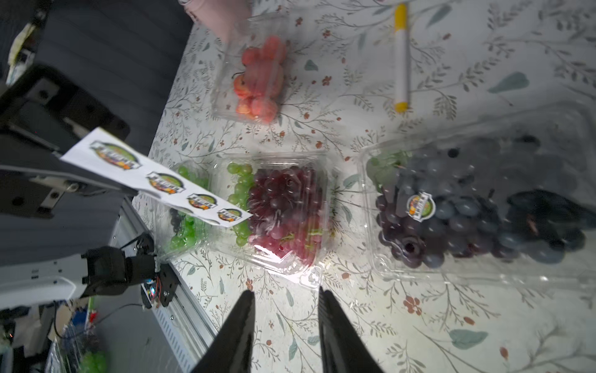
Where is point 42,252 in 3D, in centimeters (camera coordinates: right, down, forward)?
(-70.7, 18.5, 59.8)

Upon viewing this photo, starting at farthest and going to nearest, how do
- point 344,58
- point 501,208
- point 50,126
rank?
point 344,58, point 501,208, point 50,126

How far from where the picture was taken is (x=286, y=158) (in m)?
0.363

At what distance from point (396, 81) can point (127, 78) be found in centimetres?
70.1

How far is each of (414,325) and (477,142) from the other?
0.630ft

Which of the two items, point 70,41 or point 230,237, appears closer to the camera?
point 230,237

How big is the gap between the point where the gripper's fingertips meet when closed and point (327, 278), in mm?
222

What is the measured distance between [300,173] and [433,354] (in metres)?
0.237

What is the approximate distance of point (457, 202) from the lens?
0.587 feet

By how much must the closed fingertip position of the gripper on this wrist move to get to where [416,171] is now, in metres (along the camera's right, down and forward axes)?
(0.123, -0.061, 0.107)

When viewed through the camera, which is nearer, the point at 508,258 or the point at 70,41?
the point at 508,258

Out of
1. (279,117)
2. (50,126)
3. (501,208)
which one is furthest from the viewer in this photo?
(279,117)

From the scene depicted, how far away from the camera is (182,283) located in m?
0.478

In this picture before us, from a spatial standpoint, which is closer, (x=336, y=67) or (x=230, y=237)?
(x=336, y=67)

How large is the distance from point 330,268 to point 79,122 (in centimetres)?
30.8

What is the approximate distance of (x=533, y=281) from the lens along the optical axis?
0.624 feet

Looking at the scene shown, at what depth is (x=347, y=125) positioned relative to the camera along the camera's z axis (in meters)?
0.311

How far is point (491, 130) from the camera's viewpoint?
222 mm

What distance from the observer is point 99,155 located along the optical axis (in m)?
0.108

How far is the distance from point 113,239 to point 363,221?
83.9cm

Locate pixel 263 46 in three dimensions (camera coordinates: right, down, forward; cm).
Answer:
(-4.5, -22.5, 36.8)

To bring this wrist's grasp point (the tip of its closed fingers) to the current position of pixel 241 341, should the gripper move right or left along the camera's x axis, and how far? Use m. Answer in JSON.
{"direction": "left", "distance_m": 0.017}

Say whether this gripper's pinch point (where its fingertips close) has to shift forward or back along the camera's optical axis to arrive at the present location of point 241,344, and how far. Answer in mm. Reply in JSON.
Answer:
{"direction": "back", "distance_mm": 25}

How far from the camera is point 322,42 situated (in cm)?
35.4

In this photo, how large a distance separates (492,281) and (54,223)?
0.951 meters

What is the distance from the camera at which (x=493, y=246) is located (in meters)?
0.167

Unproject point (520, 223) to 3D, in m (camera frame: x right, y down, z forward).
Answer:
(0.174, 0.028, 0.157)
